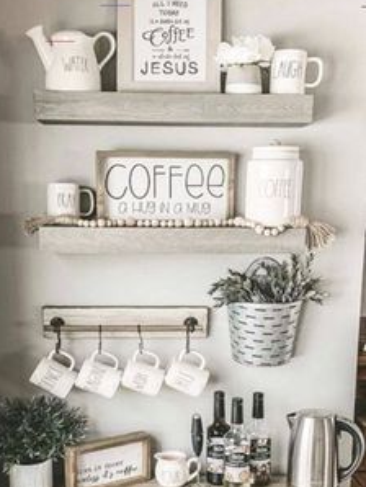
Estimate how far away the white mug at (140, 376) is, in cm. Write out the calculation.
Opposite edges: (151, 352), (138, 393)
Real span ~ 11.5 cm
Span in pixels = sqrt((151 - 138)**2 + (393 - 352)**2) = 43 px
Focal length ~ 770 px
Depth = focal length * real span / span in pixels = 770 * 11.5 / 43 = 205.9 cm
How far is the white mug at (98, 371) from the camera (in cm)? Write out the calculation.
Opposite edges: (107, 352), (93, 394)
Real span ~ 11.6 cm
Span in pixels = sqrt((107 - 93)**2 + (394 - 352)**2) = 44 px
Depth = focal length * real span / span in pixels = 770 * 11.6 / 44 = 203.0 cm
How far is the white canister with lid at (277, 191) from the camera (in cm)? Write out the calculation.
Opposite edges: (272, 145), (273, 226)
Real span ~ 19.9 cm
Span in pixels = sqrt((273 - 272)**2 + (226 - 145)**2) = 81 px
Depth = focal length * real span / span in pixels = 770 * 19.9 / 81 = 189.2 cm
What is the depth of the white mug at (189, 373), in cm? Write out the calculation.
Opposite edges: (197, 352), (180, 393)
Real span ~ 11.8 cm
Span in pixels = sqrt((197 - 180)**2 + (393 - 352)**2) = 44 px
Depth = focal length * real span / span in pixels = 770 * 11.8 / 44 = 206.5 cm
